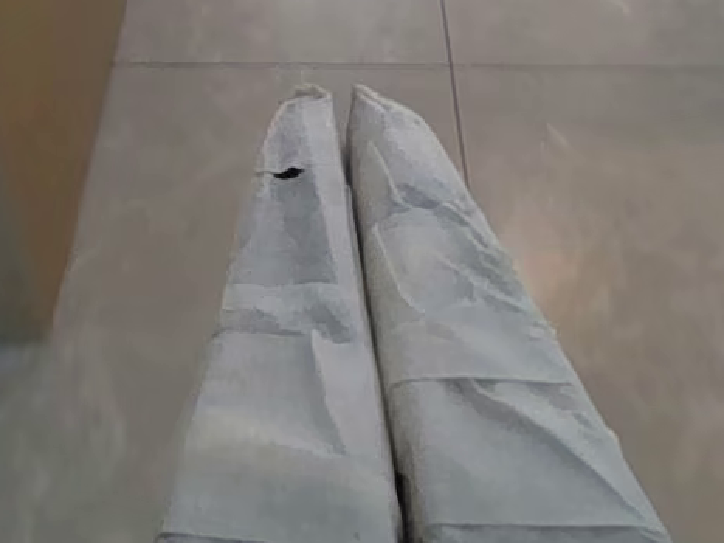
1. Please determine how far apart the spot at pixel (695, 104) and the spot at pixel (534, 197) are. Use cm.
24.9 cm.
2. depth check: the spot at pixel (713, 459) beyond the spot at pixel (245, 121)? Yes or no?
No.
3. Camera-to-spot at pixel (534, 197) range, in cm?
105.8 cm.
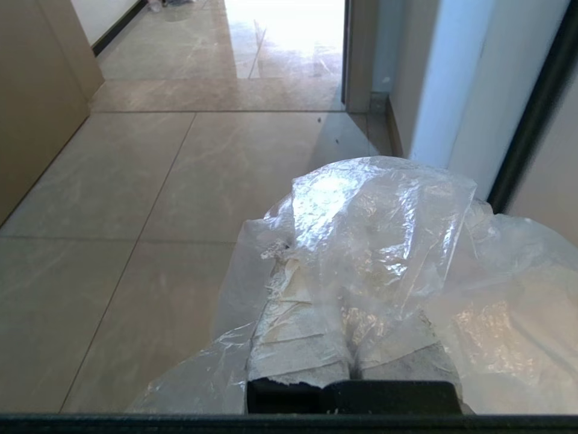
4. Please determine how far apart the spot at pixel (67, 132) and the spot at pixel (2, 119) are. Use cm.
26.4 cm.
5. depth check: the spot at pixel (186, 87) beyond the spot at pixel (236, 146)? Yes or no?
Yes.
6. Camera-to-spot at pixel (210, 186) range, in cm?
114.3 cm.
